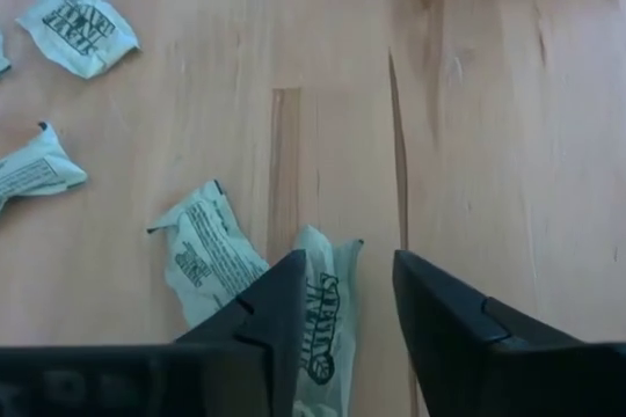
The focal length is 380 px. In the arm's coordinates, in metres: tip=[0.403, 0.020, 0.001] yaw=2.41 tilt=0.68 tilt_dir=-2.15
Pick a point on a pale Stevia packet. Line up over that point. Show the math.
Pale Stevia packet: pixel (81, 33)
Where the gripper would land: (358, 274)
Gap right in the picture ≈ -0.107 m
Gap up in the picture ≈ 0.095 m
Picture right, in the arm's axes = (cos(yaw), sin(yaw)) = (cos(2.41), sin(2.41)) = (-0.744, 0.668)
Picture up, in the arm's axes = (-sin(yaw), cos(yaw)) = (-0.668, -0.744)
Move = gap right × picture right + gap up × picture up = -0.107 × (-0.744, 0.668) + 0.095 × (-0.668, -0.744) = (0.016, -0.142) m
Target = tip + move = (0.403, 0.020) + (0.016, -0.142) = (0.419, -0.122) m
Distance to move = √(0.016² + (-0.142)²) = 0.143 m
Lined up already (within 0.02 m)? 0.143 ≥ 0.02, so no
